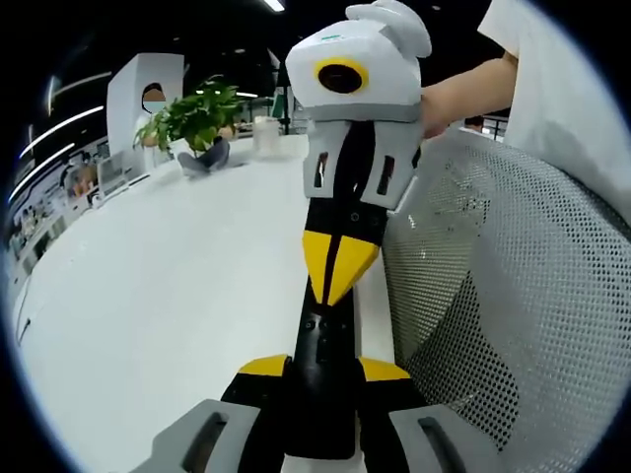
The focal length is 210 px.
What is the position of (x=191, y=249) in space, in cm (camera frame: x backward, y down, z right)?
(-21.9, -0.7, -16.7)

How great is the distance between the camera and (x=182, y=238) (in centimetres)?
23.7

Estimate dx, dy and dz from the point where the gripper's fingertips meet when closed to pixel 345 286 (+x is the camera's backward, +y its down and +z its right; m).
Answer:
(-0.007, -0.031, 0.014)

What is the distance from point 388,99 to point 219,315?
19.5 cm

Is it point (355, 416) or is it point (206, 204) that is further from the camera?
point (206, 204)

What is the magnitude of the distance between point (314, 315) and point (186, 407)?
11.5 cm

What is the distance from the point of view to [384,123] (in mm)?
115

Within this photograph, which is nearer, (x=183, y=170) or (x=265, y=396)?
(x=265, y=396)

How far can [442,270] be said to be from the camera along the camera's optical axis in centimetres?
17.4

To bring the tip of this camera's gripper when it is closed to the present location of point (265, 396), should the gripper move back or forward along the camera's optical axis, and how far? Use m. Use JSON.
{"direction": "back", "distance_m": 0.058}

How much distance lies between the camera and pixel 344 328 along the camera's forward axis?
0.438ft

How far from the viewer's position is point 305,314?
0.468ft

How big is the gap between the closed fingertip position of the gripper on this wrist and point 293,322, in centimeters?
3.6

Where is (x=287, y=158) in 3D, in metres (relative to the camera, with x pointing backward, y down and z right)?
(-0.619, -0.317, -0.130)

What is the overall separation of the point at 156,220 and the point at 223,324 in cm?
29.7

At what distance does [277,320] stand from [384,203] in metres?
0.11

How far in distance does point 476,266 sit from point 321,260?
12.9cm

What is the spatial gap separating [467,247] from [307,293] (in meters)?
0.14

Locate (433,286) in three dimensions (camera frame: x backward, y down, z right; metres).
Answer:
(-0.177, 0.029, 0.099)

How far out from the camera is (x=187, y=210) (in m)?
0.31

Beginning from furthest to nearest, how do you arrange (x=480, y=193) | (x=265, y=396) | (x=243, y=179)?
(x=243, y=179)
(x=480, y=193)
(x=265, y=396)

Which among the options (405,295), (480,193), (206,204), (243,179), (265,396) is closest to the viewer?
(265,396)

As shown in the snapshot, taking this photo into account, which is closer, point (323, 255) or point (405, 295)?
point (323, 255)

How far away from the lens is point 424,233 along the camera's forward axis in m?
0.21

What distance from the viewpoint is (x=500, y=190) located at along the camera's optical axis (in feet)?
0.43

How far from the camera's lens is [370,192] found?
0.12 m

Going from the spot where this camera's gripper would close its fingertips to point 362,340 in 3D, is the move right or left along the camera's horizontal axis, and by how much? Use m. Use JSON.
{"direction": "right", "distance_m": 0.028}
